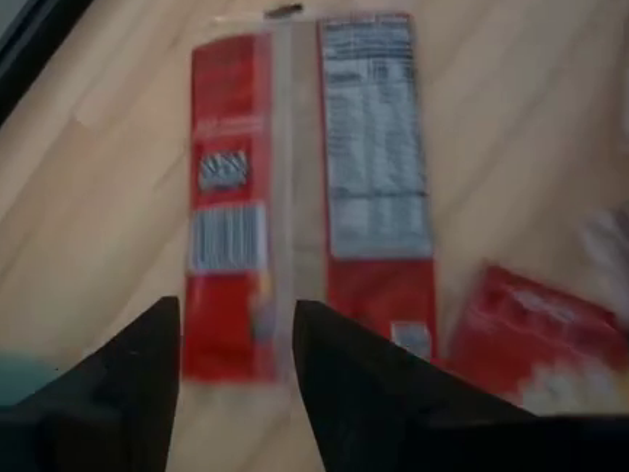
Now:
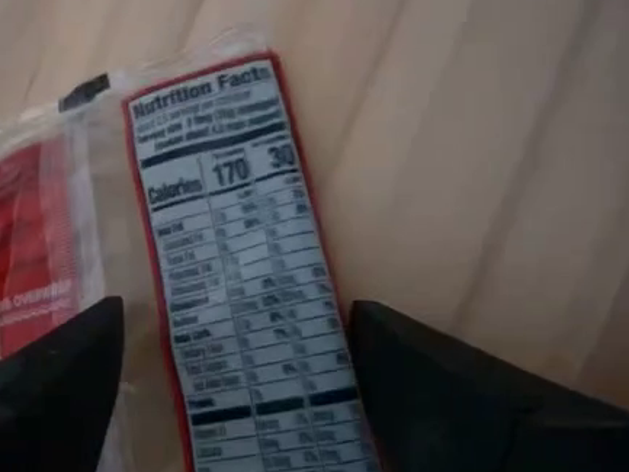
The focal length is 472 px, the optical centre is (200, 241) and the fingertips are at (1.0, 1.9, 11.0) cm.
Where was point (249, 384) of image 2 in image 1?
[368, 182]
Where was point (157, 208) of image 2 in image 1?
[331, 86]
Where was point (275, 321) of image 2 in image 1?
[388, 153]
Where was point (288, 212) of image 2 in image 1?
[406, 101]
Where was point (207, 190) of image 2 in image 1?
[363, 81]
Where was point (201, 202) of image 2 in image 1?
[358, 87]
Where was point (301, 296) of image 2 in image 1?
[405, 143]
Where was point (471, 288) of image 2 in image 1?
[486, 162]
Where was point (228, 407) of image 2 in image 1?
[355, 192]
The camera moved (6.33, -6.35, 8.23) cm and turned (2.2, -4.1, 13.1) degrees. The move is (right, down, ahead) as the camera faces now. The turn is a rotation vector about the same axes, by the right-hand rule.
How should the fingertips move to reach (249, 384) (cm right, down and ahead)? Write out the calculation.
Match in image 1: (368, 182)
Lens distortion: small
Without the rotation = (368, 182) rotated by (-2.2, 4.1, -13.1) degrees = (389, 158)
Shift in y = 158 − 384 = -226 px
Pixels from centre = 158 − 241 = -83 px
Depth = (focal length × move down − pixels from centre × move ahead) / shift = (472 × (-6.35) − (-83) × 8.23) / (-226) = (-2997.2 − (-683.09)) / (-226) = -2314.11 / (-226) = 10.2 cm
Right of the camera = (x − centre x) × depth / focal length = (249 − 200) × 10.2 / 472 = 1.1 cm
Down from the camera = (y − centre y) × depth / focal length = (384 − 241) × 10.2 / 472 = 3.1 cm
Offset = (right, down, depth) − fingertips = (1.1, 3.1, 10.2) − (1.0, 1.9, 11.0) = (0.1, 1.2, -0.8) cm
Between the fingers? yes
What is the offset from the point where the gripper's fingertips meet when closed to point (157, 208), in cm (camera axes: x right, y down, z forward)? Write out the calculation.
Match in image 1: (331, 86)
Lens distortion: small
Without the rotation = (331, 86) rotated by (-2.2, 4.1, -13.1) degrees = (329, 73)
Shift in x = 329 − 157 = 172 px
Pixels from centre = 329 − 200 = 129 px
Depth = (focal length × move right − pixels from centre × move ahead) / shift = (472 × 6.33 − 129 × 8.23) / 172 = (2987.76 − 1061.67) / 172 = 1926.09 / 172 = 11.2 cm
Right of the camera = (x − centre x) × depth / focal length = (157 − 200) × 11.2 / 472 = -1.0 cm
Down from the camera = (y − centre y) × depth / focal length = (208 − 241) × 11.2 / 472 = -0.8 cm
Offset = (right, down, depth) − fingertips = (-1.0, -0.8, 11.2) − (1.0, 1.9, 11.0) = (-2.0, -2.7, 0.2) cm
Between the fingers? no
